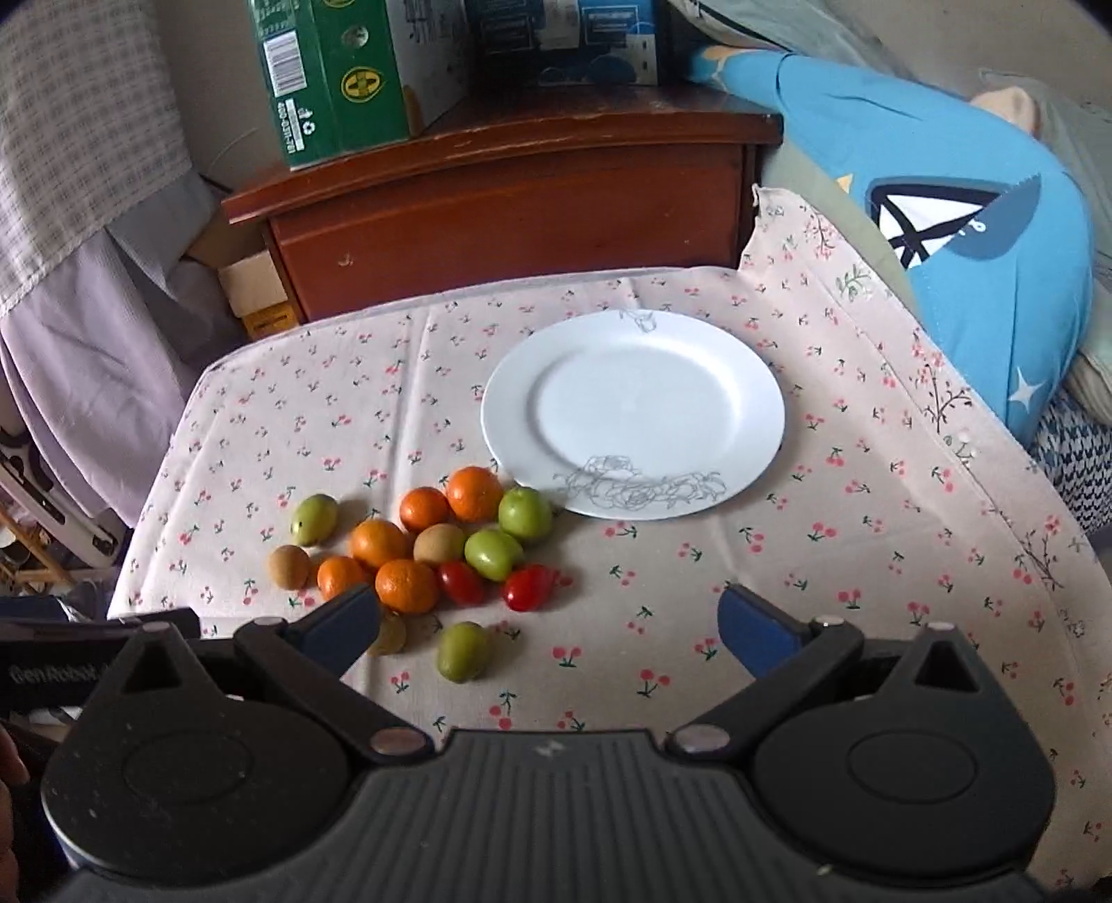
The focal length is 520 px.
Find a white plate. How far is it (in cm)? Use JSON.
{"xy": [631, 415], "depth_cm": 34.3}
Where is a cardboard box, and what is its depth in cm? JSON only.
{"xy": [534, 42], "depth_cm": 46.1}
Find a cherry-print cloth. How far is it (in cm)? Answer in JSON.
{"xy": [897, 509], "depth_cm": 26.7}
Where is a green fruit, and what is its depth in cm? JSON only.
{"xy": [465, 644], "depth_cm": 23.3}
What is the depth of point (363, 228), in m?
0.398
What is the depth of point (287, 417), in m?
0.392
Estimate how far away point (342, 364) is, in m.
0.429
